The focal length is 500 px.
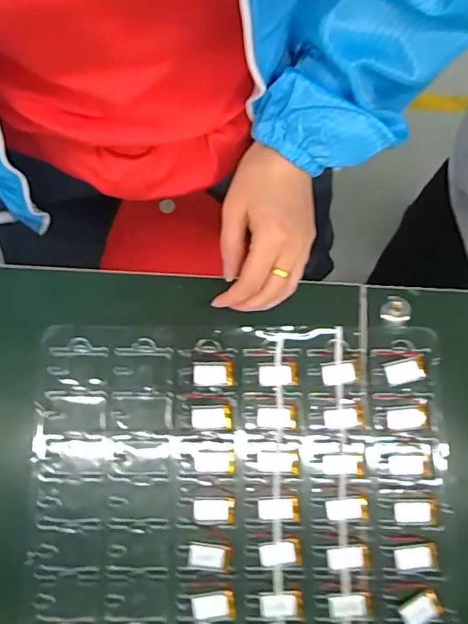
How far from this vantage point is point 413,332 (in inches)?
16.99

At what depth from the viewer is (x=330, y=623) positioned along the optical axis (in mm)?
388

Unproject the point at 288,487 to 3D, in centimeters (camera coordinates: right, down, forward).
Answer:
(4.4, 14.3, 41.0)

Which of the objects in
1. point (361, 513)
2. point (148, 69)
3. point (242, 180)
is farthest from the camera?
point (361, 513)

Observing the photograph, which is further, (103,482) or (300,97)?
(103,482)

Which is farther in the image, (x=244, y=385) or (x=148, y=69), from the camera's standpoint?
(x=244, y=385)

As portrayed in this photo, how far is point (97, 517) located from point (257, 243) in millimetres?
254

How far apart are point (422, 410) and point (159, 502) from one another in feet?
0.753

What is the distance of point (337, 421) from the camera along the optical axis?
421 millimetres

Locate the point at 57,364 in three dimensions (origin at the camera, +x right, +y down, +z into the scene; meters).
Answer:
(-0.150, 0.044, 0.422)

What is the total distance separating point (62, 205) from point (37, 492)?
0.302 meters

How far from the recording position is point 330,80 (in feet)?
1.115

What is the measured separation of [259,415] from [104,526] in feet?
0.506

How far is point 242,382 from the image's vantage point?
42.4cm

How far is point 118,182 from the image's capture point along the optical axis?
1.287ft

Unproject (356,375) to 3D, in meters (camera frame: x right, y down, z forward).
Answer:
(0.104, 0.054, 0.431)

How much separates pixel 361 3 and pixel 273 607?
1.397 ft

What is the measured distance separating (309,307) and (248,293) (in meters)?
0.099

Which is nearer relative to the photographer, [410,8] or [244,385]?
[410,8]

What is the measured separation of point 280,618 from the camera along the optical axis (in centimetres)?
38.8

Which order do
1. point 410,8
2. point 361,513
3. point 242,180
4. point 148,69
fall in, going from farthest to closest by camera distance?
point 361,513 > point 242,180 > point 410,8 > point 148,69

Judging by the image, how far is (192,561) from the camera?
396mm

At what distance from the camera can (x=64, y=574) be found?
388 mm
